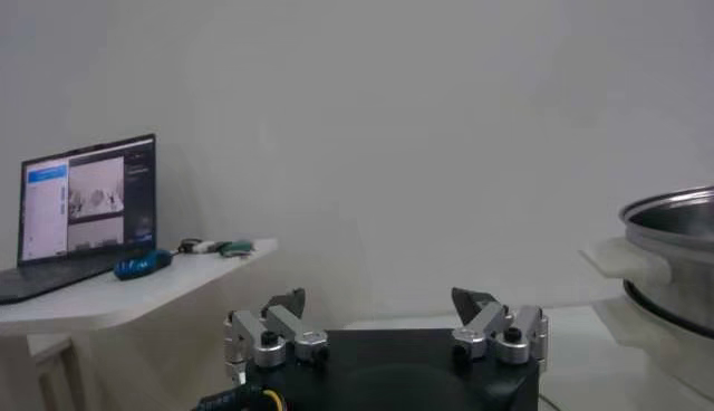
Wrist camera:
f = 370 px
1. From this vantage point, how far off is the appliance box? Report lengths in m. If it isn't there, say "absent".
absent
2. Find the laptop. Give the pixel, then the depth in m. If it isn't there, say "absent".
x=79, y=211, 0.761 metres
